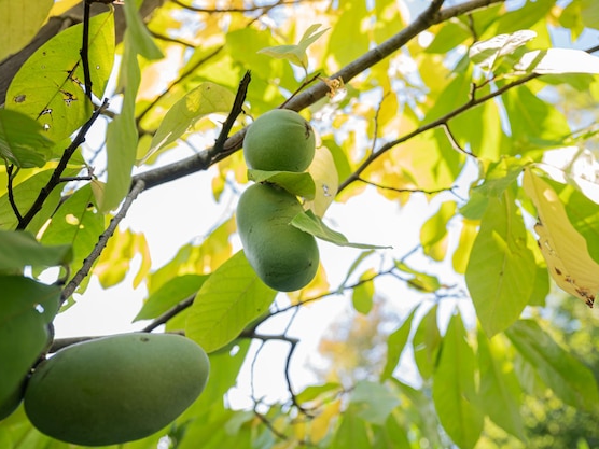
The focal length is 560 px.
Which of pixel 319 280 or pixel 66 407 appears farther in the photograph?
pixel 319 280

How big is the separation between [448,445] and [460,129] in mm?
2194

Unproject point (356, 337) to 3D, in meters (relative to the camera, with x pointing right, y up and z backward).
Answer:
(1.21, -2.42, -12.00)

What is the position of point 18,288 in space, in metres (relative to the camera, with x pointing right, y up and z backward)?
(-0.17, -0.04, -0.35)

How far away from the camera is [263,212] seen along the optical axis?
562mm

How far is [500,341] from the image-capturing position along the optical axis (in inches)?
54.1

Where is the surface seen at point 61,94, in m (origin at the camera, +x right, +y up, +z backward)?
(-0.26, 0.14, -0.63)

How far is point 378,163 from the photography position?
1442 millimetres

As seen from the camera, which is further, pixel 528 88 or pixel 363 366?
pixel 363 366

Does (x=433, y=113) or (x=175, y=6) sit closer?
(x=433, y=113)

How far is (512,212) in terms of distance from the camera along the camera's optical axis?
87 cm

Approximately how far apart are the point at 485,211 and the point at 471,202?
2cm

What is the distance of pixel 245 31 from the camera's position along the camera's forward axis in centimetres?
121

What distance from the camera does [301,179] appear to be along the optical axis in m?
0.56

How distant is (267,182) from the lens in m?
0.58

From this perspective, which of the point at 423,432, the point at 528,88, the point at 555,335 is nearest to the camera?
the point at 528,88

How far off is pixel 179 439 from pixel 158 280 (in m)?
0.61

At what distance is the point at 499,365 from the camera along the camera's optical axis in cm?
130

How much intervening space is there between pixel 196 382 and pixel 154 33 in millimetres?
963

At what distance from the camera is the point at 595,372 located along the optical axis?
8495mm

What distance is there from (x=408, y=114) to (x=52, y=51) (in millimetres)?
959

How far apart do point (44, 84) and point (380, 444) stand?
44.7 inches

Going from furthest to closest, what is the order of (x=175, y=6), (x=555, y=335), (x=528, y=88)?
(x=555, y=335) > (x=175, y=6) > (x=528, y=88)
